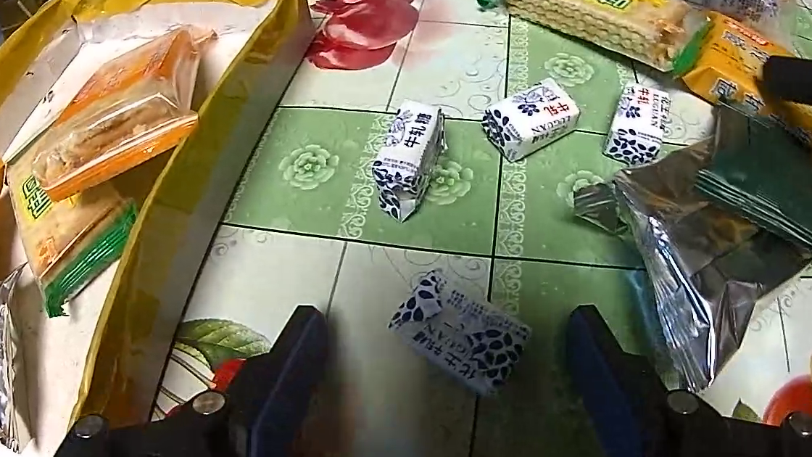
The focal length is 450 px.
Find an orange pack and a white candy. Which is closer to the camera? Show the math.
Orange pack: pixel (130, 112), depth ≈ 11.2 cm
White candy: pixel (525, 121), depth ≈ 15.0 cm
Compare the depths: 11.2 < 15.0
Answer: orange pack
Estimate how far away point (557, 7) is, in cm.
19.1
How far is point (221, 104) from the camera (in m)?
0.13
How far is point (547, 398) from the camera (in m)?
0.11
